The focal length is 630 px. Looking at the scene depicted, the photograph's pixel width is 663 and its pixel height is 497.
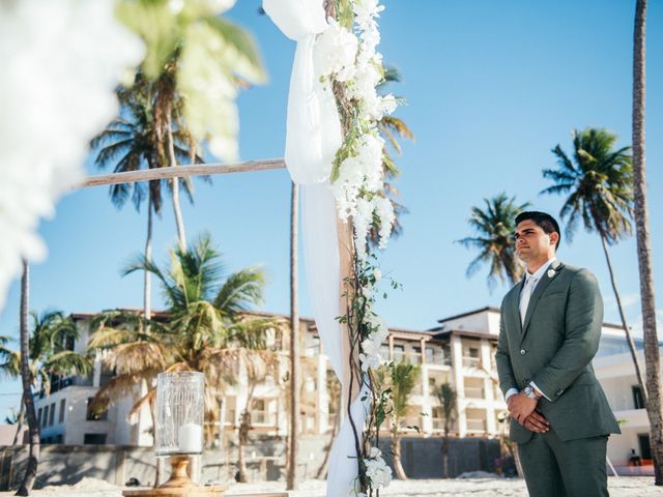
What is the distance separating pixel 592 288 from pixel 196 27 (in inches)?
95.9

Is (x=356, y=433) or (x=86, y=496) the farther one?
(x=86, y=496)

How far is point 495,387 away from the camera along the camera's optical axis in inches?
1352

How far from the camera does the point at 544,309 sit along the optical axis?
276 cm

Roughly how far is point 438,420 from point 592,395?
33.6 m

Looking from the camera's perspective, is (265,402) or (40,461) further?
(265,402)

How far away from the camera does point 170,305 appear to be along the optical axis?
574 inches

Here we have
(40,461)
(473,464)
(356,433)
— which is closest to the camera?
(356,433)

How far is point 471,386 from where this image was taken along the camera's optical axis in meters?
35.8

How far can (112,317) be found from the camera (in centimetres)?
1568

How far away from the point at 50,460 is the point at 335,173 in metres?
17.1

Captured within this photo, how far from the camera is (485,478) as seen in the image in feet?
73.5

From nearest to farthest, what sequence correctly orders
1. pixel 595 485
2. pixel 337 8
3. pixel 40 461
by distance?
pixel 595 485, pixel 337 8, pixel 40 461

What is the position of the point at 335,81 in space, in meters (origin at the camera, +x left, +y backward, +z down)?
(-0.02, -3.75, -1.00)

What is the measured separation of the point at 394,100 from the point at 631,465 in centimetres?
2583

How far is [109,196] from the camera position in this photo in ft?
73.9

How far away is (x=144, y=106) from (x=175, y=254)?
28.7 feet

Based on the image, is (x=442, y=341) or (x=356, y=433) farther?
(x=442, y=341)

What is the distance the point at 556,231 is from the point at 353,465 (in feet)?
5.00

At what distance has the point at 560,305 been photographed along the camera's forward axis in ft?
8.95

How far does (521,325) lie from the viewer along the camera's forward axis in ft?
9.46

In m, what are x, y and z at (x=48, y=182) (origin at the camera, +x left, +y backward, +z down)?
(0.26, -0.57, -0.06)

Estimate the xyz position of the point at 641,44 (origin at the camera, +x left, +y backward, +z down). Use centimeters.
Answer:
(-494, -995, -326)
